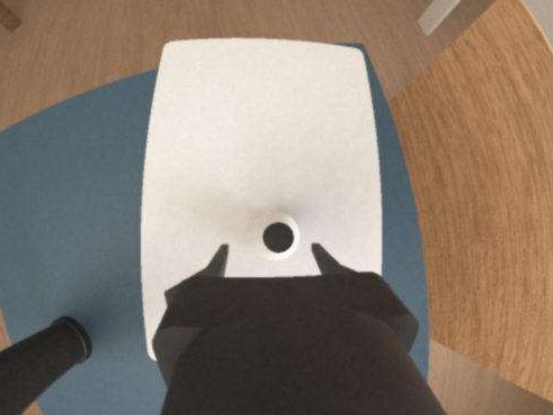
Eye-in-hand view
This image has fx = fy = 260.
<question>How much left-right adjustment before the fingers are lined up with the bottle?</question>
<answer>right by 0.009 m</answer>
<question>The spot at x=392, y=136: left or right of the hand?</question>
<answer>right</answer>
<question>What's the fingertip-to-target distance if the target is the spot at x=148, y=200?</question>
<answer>0.267 m</answer>
